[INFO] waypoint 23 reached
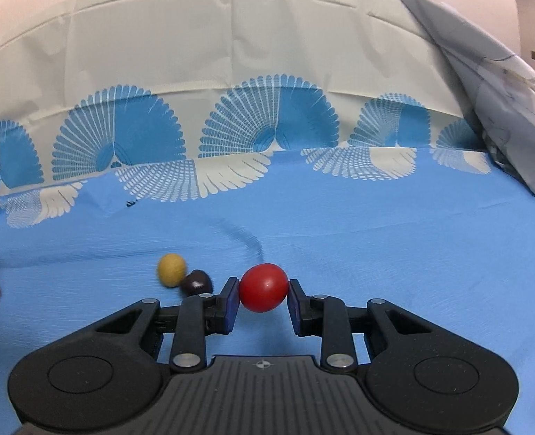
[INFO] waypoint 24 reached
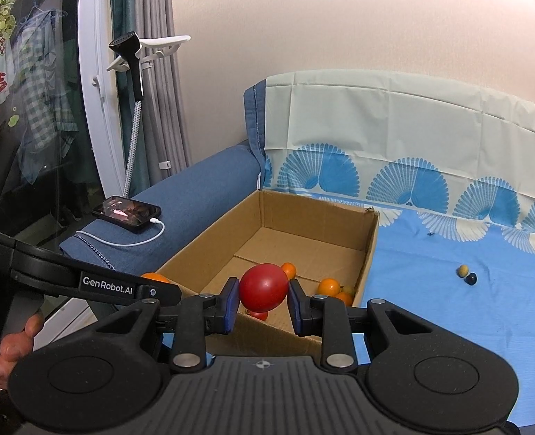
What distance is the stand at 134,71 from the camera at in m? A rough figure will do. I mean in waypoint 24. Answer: 0.72 metres
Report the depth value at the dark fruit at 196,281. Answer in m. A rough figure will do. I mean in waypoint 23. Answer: 0.19 metres
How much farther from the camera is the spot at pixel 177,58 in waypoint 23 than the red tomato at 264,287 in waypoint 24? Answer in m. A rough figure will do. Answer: 0.25 metres
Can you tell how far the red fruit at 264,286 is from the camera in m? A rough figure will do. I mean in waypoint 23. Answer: 0.13 metres
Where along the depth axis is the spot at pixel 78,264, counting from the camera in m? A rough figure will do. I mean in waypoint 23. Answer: 0.22 metres
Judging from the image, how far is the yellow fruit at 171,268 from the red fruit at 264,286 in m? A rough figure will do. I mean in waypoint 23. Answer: 0.11 metres
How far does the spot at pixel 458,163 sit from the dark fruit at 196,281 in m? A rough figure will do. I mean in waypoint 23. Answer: 0.59 metres
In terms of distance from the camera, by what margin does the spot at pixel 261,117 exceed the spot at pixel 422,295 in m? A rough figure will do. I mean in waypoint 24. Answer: 0.39 metres
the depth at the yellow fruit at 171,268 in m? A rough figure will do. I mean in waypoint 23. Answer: 0.21 metres
